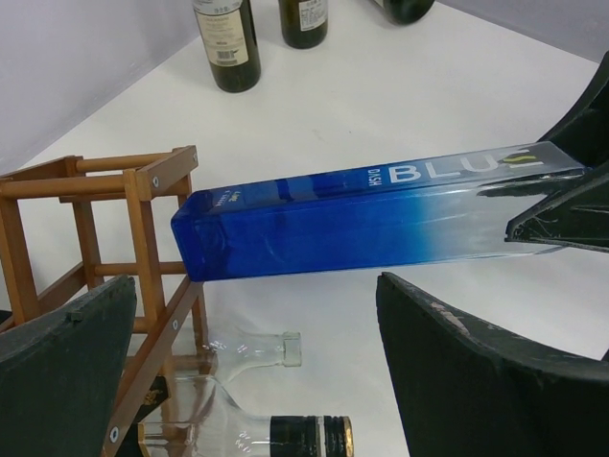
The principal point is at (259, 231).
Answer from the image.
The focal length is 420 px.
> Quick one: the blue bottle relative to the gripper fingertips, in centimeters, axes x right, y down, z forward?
(10.6, -3.1, 12.1)
